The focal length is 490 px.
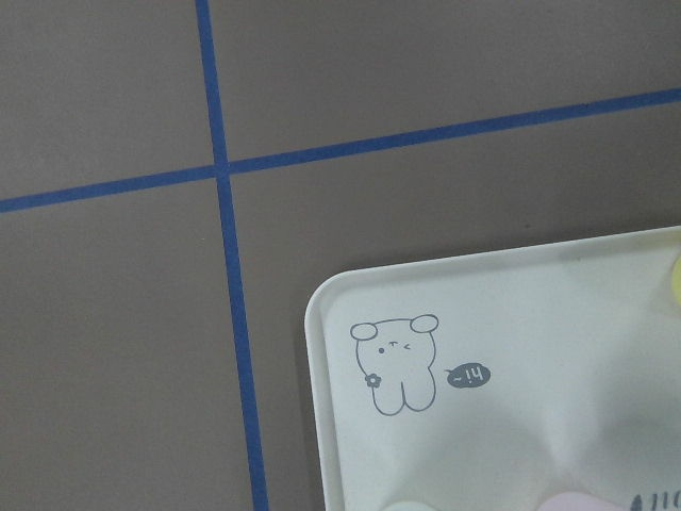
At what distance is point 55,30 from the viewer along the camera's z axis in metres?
0.389

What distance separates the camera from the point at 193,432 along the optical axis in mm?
340

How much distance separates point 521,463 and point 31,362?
0.346 m

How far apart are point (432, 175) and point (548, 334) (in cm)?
13.5

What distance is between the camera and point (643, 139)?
349 millimetres

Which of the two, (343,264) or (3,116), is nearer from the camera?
(343,264)

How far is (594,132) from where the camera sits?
352 mm

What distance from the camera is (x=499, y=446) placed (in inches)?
12.80

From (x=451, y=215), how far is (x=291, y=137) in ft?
0.427

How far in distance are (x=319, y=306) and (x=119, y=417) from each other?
160mm

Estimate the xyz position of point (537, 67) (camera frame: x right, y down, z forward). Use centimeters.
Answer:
(14.4, -14.0, 36.1)

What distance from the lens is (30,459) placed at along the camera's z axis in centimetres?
34.4

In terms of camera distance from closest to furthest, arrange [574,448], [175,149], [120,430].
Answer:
[574,448]
[120,430]
[175,149]

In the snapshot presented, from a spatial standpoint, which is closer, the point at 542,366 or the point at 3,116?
the point at 542,366

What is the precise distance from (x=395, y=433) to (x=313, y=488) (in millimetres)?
65

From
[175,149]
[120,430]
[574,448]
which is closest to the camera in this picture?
[574,448]

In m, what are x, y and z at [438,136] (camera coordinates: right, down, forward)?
(0.071, -0.088, 0.359)

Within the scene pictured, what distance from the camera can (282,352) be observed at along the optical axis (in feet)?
1.127

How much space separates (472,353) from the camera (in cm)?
33.4

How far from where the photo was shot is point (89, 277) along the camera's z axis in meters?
0.359

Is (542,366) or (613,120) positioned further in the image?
(613,120)

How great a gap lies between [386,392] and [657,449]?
0.178 metres

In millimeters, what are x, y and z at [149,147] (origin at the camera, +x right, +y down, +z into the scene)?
(-143, -83, 370)
